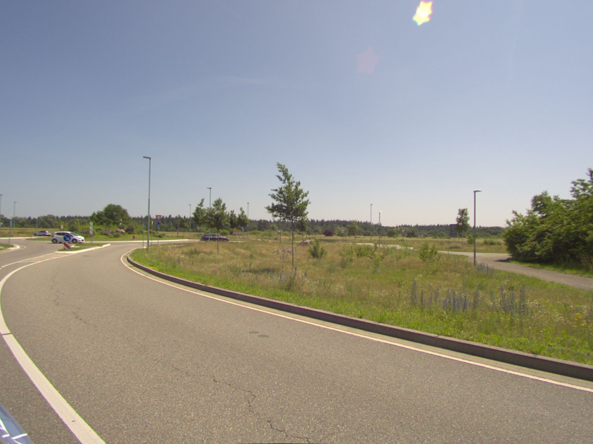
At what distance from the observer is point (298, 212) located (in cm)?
1901

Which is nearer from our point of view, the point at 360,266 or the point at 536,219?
the point at 360,266

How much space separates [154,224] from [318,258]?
2910cm

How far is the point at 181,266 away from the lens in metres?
18.1

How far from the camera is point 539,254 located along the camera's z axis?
28969 mm

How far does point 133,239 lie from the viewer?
5636 cm

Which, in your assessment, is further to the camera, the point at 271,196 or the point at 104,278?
the point at 271,196

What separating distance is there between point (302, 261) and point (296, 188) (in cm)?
708

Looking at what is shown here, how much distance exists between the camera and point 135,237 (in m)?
56.4

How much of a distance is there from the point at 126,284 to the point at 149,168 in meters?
21.8

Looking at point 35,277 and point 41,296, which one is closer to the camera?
point 41,296

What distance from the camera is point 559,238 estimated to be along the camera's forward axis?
2778 centimetres

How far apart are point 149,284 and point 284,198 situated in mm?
8724

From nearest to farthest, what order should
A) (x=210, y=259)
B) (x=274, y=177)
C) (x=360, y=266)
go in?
(x=274, y=177), (x=360, y=266), (x=210, y=259)

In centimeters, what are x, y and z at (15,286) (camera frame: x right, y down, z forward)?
(-835, 185, 1065)

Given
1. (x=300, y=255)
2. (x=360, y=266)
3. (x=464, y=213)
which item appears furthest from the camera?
(x=464, y=213)

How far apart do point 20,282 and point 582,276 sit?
2662 cm

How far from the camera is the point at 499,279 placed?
1646cm

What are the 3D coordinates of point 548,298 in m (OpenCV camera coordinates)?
(7.90, 2.33, 11.96)

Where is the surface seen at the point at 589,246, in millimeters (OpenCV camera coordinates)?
(20489, 1649, 26735)

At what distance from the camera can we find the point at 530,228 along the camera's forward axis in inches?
1364

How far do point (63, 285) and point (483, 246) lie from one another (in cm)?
6574

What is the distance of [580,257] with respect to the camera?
26.2 m
